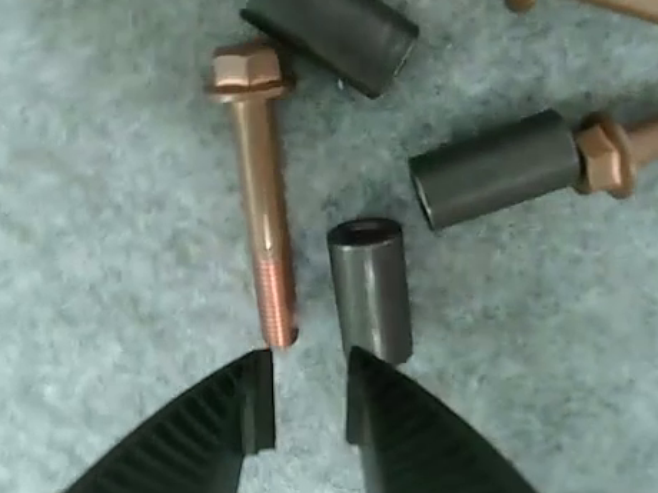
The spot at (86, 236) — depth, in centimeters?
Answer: roughly 16 centimeters
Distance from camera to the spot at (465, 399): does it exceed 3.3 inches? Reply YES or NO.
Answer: YES
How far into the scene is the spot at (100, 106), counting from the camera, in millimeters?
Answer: roughly 151 millimeters
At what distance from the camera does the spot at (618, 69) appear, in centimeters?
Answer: roughly 15 centimeters
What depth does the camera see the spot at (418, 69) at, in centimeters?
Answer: roughly 15 centimeters
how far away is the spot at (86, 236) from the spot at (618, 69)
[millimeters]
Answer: roughly 133 millimeters
